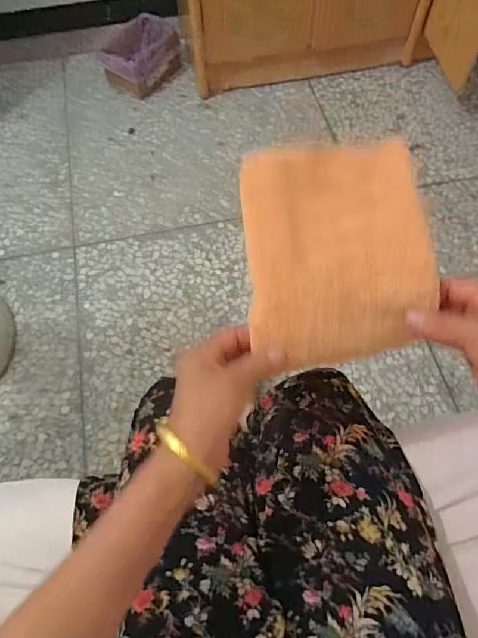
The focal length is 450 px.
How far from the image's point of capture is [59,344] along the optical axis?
113.4 centimetres

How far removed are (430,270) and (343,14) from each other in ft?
4.892

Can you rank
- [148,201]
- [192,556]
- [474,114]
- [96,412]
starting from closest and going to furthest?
1. [192,556]
2. [96,412]
3. [148,201]
4. [474,114]

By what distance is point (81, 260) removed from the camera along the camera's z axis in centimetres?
126.1

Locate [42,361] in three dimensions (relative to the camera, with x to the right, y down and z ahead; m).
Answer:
(-0.486, 0.105, 1.113)

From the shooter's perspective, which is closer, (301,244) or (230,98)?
(301,244)

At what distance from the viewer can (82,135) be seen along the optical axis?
1.512 metres

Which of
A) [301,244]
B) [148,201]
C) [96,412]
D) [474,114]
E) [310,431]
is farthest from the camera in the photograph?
[474,114]

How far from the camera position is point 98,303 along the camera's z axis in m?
1.195

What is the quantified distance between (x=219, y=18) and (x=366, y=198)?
1360 mm

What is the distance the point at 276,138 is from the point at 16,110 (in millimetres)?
932

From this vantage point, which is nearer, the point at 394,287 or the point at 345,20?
the point at 394,287

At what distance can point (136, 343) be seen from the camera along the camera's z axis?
1131 millimetres

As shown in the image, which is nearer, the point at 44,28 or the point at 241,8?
the point at 241,8

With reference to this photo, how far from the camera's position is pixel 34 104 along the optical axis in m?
1.617

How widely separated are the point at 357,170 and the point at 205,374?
203 millimetres

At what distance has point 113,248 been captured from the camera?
1282mm

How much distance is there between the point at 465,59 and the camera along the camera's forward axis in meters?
1.386

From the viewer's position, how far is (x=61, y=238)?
1300 millimetres

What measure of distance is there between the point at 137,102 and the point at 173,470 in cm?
158.3

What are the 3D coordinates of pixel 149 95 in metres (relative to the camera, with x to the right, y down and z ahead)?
(-0.321, -0.806, 1.621)

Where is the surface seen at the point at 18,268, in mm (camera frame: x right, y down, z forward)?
(-620, -143, 1261)

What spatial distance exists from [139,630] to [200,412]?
228 mm
